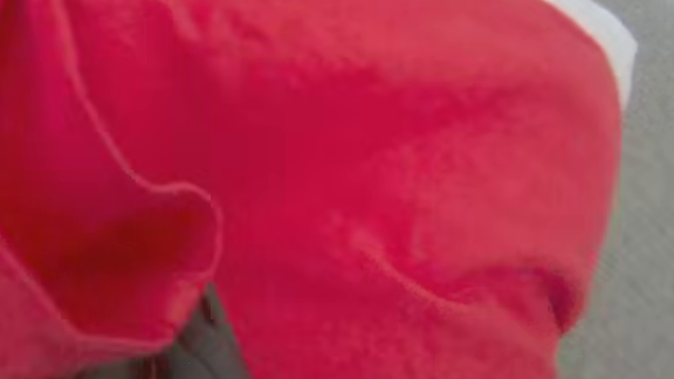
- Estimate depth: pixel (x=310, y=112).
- As far as I can tell, pixel (x=310, y=112) is 13.7 cm from the camera.
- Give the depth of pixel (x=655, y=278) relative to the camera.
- Pixel (x=655, y=278) is at a depth of 16.6 cm.
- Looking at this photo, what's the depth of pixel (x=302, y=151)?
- The depth at pixel (x=302, y=151) is 13.5 cm.
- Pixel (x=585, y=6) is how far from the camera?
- The camera is separated from pixel (x=585, y=6) by 19.2 cm.
